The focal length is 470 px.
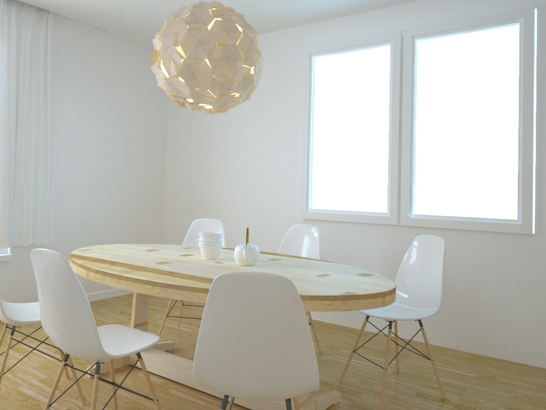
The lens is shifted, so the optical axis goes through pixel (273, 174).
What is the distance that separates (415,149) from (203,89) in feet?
6.46

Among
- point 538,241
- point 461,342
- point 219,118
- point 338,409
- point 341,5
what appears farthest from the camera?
point 219,118

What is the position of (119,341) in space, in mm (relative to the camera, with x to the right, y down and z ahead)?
(-700, 755, 2147)

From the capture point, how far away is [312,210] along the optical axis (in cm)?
426

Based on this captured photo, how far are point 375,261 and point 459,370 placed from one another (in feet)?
3.49

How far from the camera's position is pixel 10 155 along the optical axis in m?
3.96

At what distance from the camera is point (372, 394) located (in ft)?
8.87

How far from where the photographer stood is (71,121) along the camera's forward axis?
451 centimetres

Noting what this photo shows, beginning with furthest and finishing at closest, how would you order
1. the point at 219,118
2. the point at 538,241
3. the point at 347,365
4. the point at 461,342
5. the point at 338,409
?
the point at 219,118, the point at 461,342, the point at 538,241, the point at 347,365, the point at 338,409

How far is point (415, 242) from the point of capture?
3010 mm

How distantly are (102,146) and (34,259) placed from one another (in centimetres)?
304

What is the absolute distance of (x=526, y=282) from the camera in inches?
129

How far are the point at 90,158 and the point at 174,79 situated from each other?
2.54m

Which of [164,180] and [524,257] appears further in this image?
[164,180]

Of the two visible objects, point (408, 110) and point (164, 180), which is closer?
point (408, 110)

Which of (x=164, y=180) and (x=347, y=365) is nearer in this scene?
(x=347, y=365)

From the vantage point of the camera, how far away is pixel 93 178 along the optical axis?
185 inches

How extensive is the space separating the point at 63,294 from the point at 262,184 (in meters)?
2.91

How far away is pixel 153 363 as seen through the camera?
2906 millimetres

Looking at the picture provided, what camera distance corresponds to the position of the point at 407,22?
384cm

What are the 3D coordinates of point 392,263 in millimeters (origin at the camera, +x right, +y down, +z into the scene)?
(973, 721, 3836)

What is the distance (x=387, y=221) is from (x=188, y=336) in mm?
1819

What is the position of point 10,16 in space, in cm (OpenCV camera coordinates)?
(-222, -135, 400)
